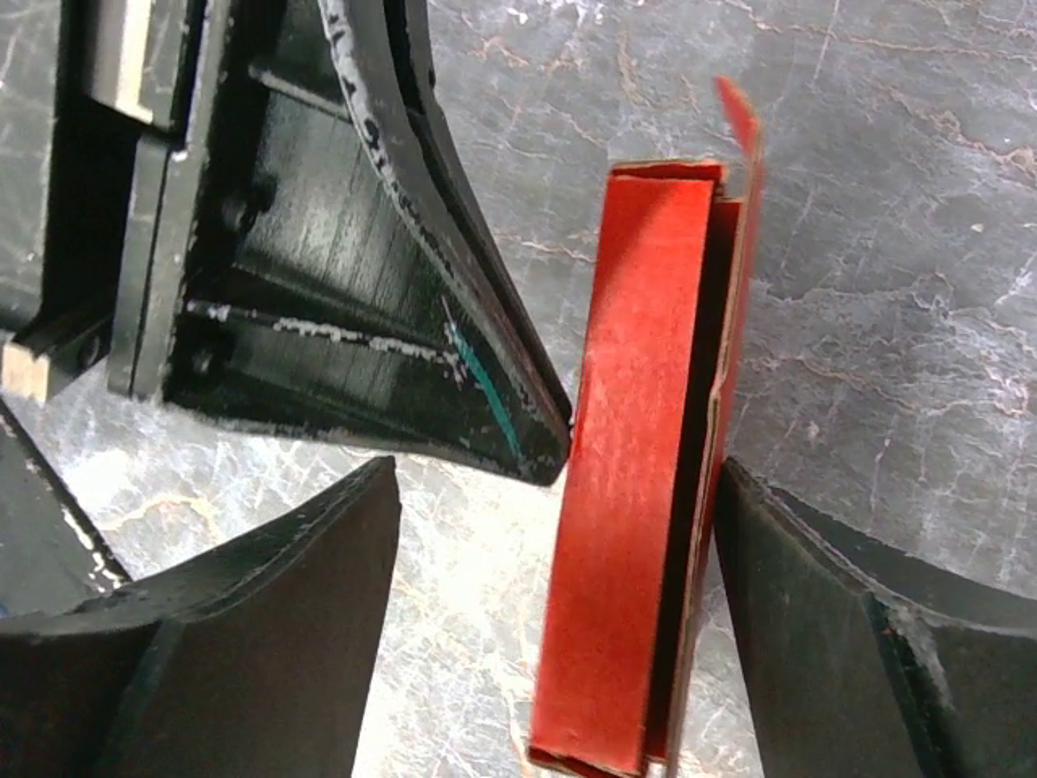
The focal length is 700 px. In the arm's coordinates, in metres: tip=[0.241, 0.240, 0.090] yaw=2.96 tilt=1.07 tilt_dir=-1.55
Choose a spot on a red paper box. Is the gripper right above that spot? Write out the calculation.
Red paper box: at (678, 230)
Spot straight below the gripper: (554, 469)
Error right in the picture ≈ 0.029 m
Error up in the picture ≈ 0.049 m
Picture right, in the arm's axes = (cos(yaw), sin(yaw)) = (cos(2.96), sin(2.96)) = (-0.984, 0.181)
Picture up, in the arm's axes = (-sin(yaw), cos(yaw)) = (-0.181, -0.984)
Move = error right · picture right + error up · picture up = 0.029 · (-0.984, 0.181) + 0.049 · (-0.181, -0.984) = (-0.037, -0.043) m
Target = tip + move = (0.241, 0.240) + (-0.037, -0.043) = (0.204, 0.197) m
Length of the move = √((-0.037)² + (-0.043)²) = 0.057 m
Lined up (within 0.02 m)? 0.057 ≥ 0.02, so no
